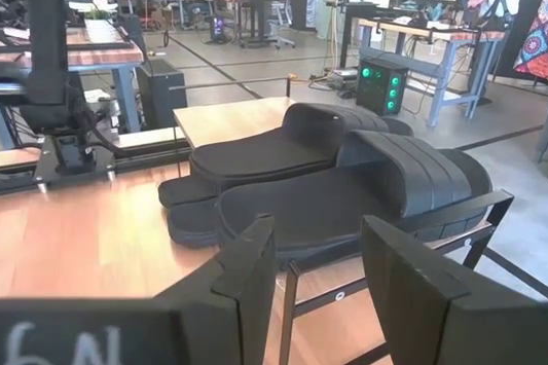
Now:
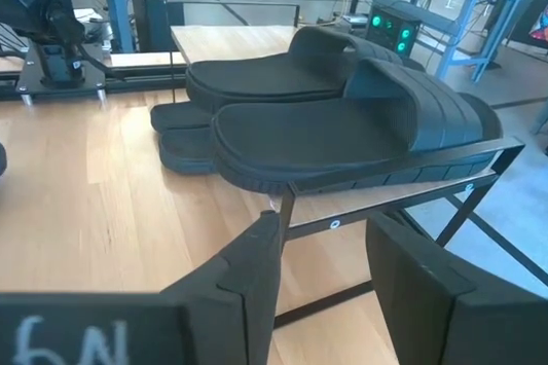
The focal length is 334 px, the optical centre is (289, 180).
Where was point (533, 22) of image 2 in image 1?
[514, 58]
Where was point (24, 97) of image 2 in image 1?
[40, 185]
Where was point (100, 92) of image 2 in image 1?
[110, 173]
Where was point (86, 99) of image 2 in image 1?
[97, 181]
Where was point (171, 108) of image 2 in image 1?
[177, 183]
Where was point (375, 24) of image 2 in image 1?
[365, 75]
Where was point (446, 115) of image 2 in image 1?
[433, 179]
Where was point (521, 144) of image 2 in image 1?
[511, 196]
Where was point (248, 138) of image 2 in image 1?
[249, 220]
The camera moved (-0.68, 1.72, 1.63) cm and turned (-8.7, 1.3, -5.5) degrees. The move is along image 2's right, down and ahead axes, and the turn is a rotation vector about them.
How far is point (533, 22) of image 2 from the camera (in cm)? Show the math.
Same point in image 1: (514, 58)
Lens distortion: small
With the camera's turn undone = (514, 58) rotated by (8.7, -1.3, 5.5) degrees = (531, 23)
Shift in x = 531 - 533 = -2 px, too small to triangulate
Depth ≈ 478.0 cm
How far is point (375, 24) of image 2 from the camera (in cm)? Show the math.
Same point in image 1: (365, 75)
Lens distortion: small
With the camera's turn undone = (365, 75) rotated by (8.7, -1.3, 5.5) degrees = (374, 25)
Shift in x = 374 - 375 = -1 px, too small to triangulate
Depth ≈ 348.8 cm
